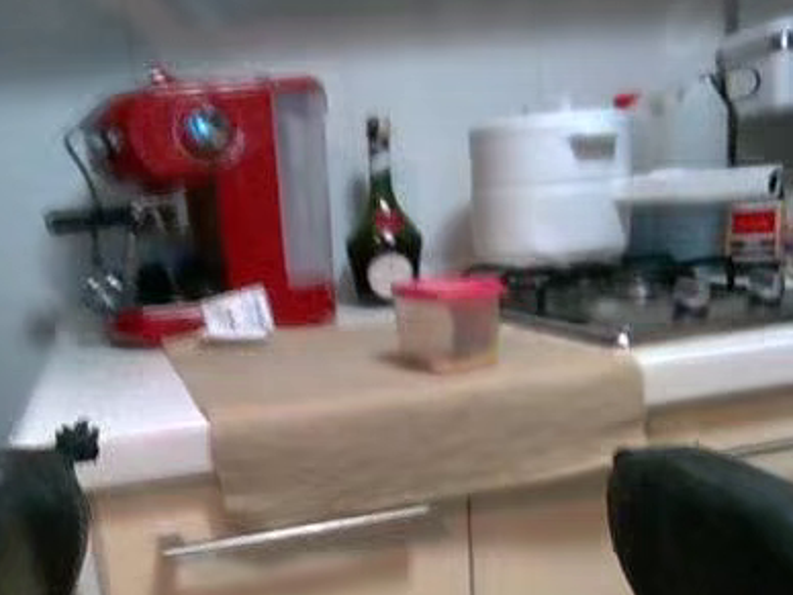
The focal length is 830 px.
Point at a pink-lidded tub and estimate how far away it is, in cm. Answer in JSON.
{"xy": [444, 319], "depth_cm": 64.7}
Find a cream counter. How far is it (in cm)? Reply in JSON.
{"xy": [397, 409], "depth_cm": 60.4}
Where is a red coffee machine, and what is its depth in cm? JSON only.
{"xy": [203, 193], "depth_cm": 92.0}
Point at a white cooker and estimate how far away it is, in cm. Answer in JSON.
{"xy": [552, 185], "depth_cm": 93.4}
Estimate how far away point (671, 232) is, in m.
1.067
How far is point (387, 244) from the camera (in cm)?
104.7
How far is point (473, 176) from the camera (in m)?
1.018
